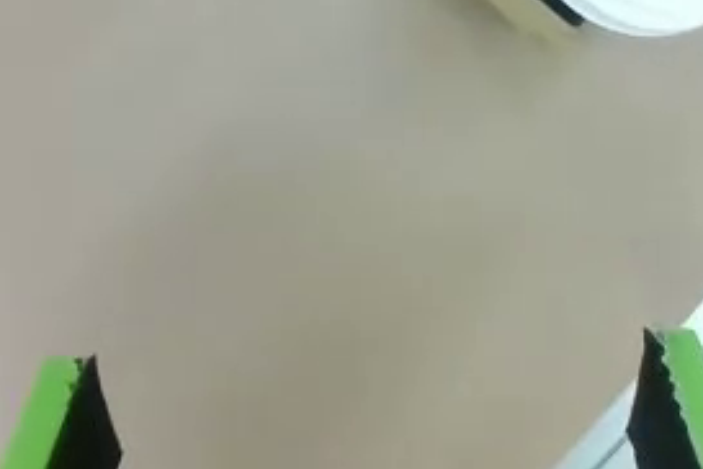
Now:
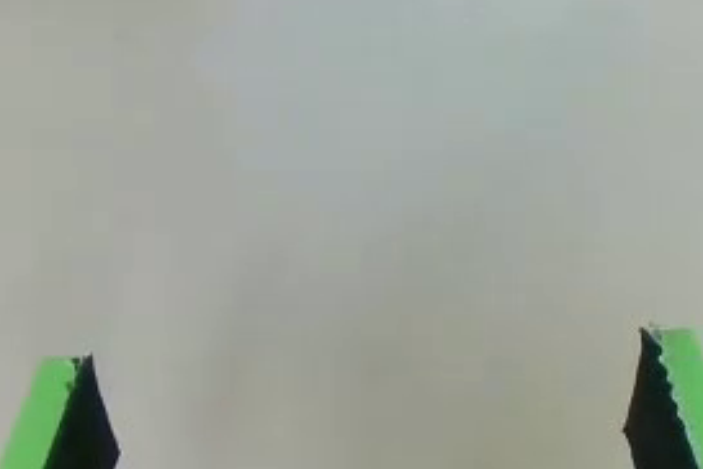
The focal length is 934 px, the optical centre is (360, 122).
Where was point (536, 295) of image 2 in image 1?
[240, 349]
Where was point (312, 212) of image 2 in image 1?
[101, 240]
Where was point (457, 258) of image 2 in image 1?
[191, 306]
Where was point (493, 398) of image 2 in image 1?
[188, 408]
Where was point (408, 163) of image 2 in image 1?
[178, 230]
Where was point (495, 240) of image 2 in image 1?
[222, 303]
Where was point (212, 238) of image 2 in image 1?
[25, 234]
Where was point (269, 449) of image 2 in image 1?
[23, 391]
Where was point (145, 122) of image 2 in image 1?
[1, 135]
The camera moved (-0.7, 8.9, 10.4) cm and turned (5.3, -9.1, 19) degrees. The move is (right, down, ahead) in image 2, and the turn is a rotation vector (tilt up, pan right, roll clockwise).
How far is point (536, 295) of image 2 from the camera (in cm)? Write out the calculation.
Match in image 1: (240, 349)
Lens distortion: small
With the camera's turn undone = (240, 349) rotated by (-5.3, 9.1, -19) degrees = (482, 444)
Parallax in y = 444 - 295 = 149 px
Pixels from centre = 444 - 122 = 322 px
Depth = (focal length · move down - pixels from centre · move ahead) / parallax = (934 · 8.9 - 322 · 10.4) / 149 = (8312.6 - 3348.8) / 149 = 4963.8 / 149 = 33.3 cm
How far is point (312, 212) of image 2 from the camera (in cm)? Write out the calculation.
Match in image 1: (101, 240)
Lens distortion: too large to triangulate
Estimated depth ≈ 33.0 cm
